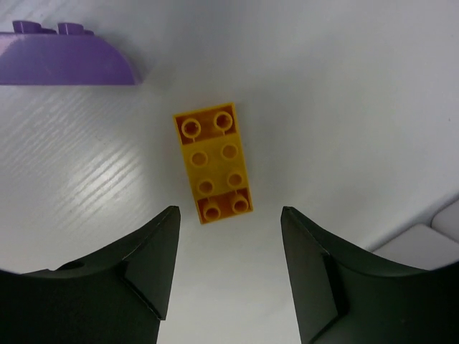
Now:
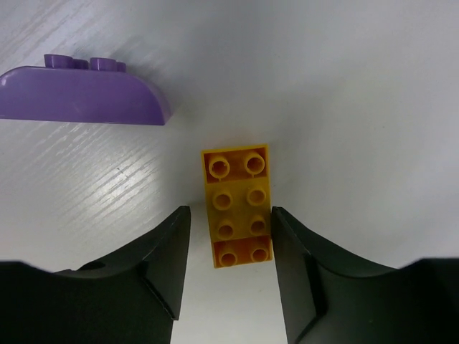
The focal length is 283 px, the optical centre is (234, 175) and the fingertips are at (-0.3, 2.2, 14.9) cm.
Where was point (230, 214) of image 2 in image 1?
[208, 170]
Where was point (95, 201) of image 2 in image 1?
[78, 169]
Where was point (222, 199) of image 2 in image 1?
[198, 158]
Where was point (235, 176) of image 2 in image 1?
[208, 136]
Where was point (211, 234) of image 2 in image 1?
[193, 192]
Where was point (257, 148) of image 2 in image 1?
[224, 107]
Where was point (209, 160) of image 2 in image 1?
[181, 123]
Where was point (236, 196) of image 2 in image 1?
[210, 153]
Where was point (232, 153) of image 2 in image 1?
[202, 114]
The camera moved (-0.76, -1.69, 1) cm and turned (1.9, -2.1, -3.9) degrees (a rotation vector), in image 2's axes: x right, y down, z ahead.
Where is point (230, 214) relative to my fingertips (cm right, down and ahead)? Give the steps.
In image 1: (208, 170)
Lens distortion: small
Without the rotation = (208, 170) rotated by (-1.9, 2.1, 3.9) degrees = (219, 178)
Parallax in y = 178 - 214 = -36 px
Pixels from centre = 178 - 175 = 3 px
Depth = (focal length * move down - pixels from centre * move ahead) / parallax = (283 * (-1.69) - 3 * 1) / (-36) = (-478.27 - 3) / (-36) = -481.27 / (-36) = 13.4 cm
Right of the camera = (x - centre x) * depth / focal length = (230 - 234) * 13.4 / 283 = -0.2 cm
Down from the camera = (y - centre y) * depth / focal length = (214 - 175) * 13.4 / 283 = 1.8 cm
Offset = (right, down, depth) - fingertips = (-0.2, 1.8, 13.4) - (-0.3, 2.2, 14.9) = (0.1, -0.4, -1.5) cm
Between the fingers? maybe
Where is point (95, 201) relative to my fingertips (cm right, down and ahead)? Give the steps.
In image 1: (78, 169)
Lens distortion: small
Without the rotation = (78, 169) rotated by (-1.9, 2.1, 3.9) degrees = (92, 168)
Parallax in y = 168 - 201 = -33 px
Pixels from centre = 168 - 175 = -7 px
Depth = (focal length * move down - pixels from centre * move ahead) / parallax = (283 * (-1.69) - (-7) * 1) / (-33) = (-478.27 - (-7)) / (-33) = -471.27 / (-33) = 14.3 cm
Right of the camera = (x - centre x) * depth / focal length = (95 - 234) * 14.3 / 283 = -7.0 cm
Down from the camera = (y - centre y) * depth / focal length = (201 - 175) * 14.3 / 283 = 1.3 cm
Offset = (right, down, depth) - fingertips = (-7.0, 1.3, 14.3) - (-0.3, 2.2, 14.9) = (-6.7, -0.9, -0.6) cm
Between the fingers? no
